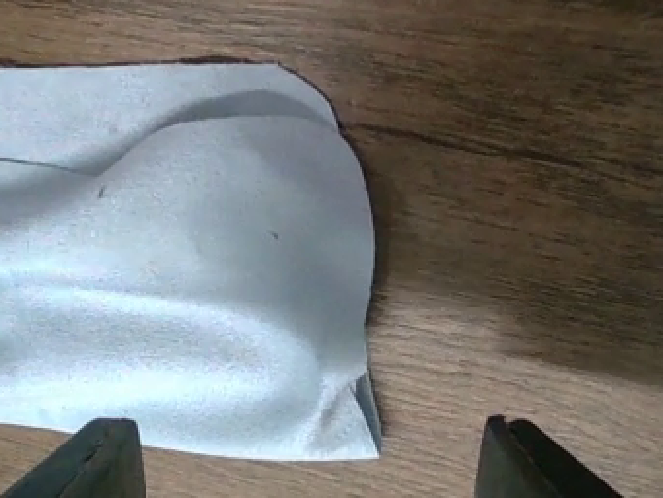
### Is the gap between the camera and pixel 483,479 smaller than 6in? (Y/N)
Y

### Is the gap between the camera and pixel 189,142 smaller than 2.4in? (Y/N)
N

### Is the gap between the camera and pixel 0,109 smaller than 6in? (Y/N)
Y

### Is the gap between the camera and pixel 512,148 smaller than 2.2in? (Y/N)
N

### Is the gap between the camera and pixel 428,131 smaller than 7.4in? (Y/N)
Y

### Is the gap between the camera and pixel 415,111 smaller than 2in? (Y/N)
N

